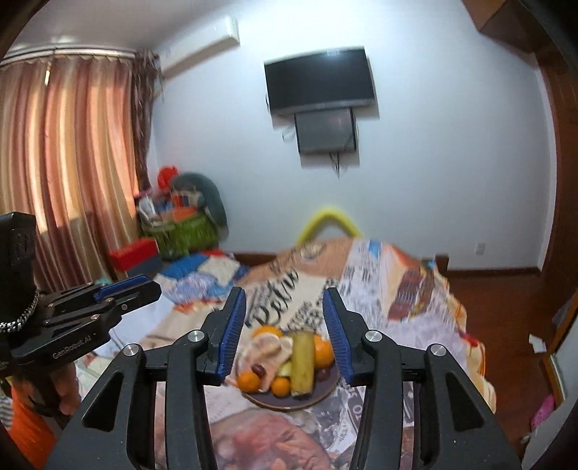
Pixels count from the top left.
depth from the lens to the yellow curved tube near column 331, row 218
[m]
1.60 m
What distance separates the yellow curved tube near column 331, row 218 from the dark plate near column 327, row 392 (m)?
1.39 m
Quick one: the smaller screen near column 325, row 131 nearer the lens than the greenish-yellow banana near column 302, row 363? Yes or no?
no
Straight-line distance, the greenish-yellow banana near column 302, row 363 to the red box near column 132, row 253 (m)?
1.10 m
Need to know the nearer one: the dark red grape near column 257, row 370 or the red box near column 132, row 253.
the dark red grape
